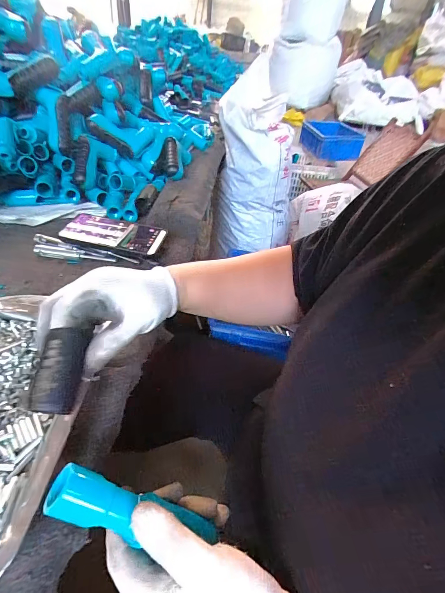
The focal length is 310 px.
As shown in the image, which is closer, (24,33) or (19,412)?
(19,412)

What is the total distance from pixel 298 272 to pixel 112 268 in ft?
0.66

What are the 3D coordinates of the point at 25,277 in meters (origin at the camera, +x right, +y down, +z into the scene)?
(-0.288, -0.027, 0.446)

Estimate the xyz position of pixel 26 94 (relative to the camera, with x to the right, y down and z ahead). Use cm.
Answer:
(-38.1, -39.0, 60.9)

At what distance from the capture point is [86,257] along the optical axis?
48.4 cm

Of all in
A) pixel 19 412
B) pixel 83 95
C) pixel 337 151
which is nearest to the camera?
pixel 19 412

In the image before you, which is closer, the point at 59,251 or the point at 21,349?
the point at 21,349

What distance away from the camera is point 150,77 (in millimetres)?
876

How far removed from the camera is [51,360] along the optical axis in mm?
218

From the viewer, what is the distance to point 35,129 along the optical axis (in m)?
0.64

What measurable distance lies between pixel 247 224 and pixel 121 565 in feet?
3.24

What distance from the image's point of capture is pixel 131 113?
773 millimetres

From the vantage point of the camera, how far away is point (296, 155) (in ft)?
7.91

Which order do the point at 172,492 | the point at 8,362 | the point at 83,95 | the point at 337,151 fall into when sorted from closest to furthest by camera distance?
1. the point at 172,492
2. the point at 8,362
3. the point at 83,95
4. the point at 337,151

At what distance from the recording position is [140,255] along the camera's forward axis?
477 mm

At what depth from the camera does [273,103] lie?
92.8 centimetres

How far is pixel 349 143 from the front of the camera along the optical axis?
2.42 m

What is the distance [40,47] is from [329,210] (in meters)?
0.85

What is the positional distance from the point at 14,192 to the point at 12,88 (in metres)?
0.18

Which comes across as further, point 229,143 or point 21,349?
point 229,143

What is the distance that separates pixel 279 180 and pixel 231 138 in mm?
200

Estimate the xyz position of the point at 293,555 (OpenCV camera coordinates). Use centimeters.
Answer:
(5.3, 19.4, 22.3)

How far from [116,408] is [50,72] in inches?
26.80
